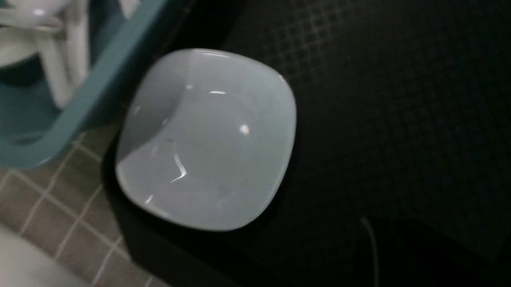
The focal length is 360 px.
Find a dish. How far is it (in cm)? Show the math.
Position in the image: (206, 142)
Endpoints: (180, 224), (235, 54)
Span in the image = √((235 − 180)² + (224 − 54)²) = 179 px
Physical span ≈ 13.8 cm
Distance from the camera = focal length × physical span / span in the image = 360 × 13.8 / 179 = 27.8 cm
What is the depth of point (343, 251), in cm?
27.2
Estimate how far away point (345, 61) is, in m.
0.293
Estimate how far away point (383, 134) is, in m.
0.280
